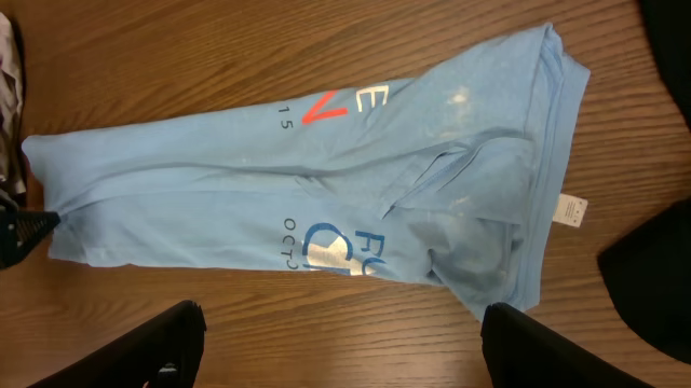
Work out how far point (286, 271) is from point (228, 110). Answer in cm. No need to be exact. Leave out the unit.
21
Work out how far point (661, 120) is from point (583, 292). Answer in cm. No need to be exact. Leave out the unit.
16
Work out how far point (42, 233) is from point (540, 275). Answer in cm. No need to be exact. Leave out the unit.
57
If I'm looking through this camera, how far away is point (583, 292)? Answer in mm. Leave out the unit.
320
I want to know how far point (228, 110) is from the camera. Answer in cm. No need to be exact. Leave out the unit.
42
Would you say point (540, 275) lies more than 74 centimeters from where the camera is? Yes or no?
no
